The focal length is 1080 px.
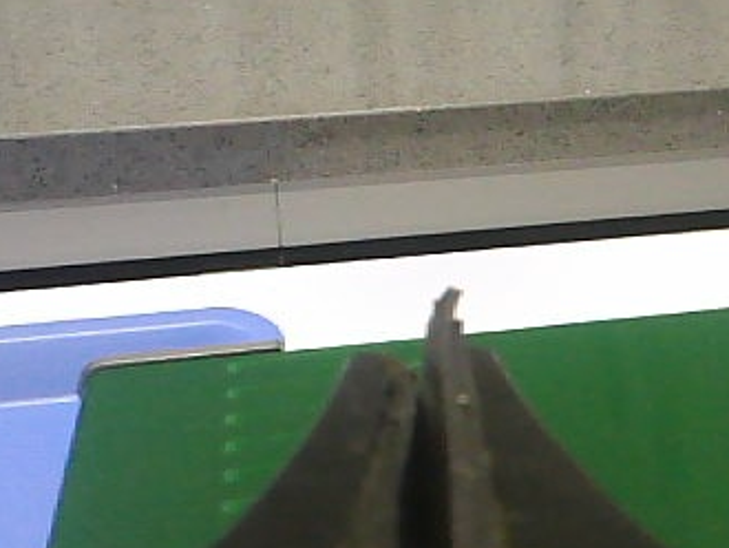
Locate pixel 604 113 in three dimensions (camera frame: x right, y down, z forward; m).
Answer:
(0.134, -0.089, 0.593)

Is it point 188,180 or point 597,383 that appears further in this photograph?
point 188,180

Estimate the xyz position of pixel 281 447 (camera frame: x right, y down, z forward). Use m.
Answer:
(-0.029, 0.061, 0.395)

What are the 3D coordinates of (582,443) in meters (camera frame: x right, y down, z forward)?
(0.078, 0.060, 0.390)

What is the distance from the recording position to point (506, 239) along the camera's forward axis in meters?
0.640

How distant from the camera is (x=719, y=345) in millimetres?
430

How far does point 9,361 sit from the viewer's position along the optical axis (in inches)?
20.59

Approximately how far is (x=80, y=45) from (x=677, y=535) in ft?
1.587

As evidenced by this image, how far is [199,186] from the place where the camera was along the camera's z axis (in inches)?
23.32

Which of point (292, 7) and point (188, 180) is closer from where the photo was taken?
point (188, 180)

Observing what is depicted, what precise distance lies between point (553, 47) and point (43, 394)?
0.355 meters

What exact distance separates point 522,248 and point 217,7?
0.275 m

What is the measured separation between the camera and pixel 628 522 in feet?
0.258

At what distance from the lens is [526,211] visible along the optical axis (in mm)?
628

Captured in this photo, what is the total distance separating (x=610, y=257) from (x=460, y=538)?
1.818ft

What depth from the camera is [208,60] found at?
65.0 centimetres

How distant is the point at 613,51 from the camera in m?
0.647

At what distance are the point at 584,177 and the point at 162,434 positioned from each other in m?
0.314

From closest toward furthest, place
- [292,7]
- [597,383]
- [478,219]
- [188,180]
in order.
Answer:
[597,383], [188,180], [478,219], [292,7]

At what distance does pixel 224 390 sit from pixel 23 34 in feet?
1.232

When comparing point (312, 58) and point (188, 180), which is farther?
point (312, 58)

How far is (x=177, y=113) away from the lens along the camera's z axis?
23.00 inches

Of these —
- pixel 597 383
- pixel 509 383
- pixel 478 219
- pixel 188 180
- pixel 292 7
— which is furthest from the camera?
pixel 292 7
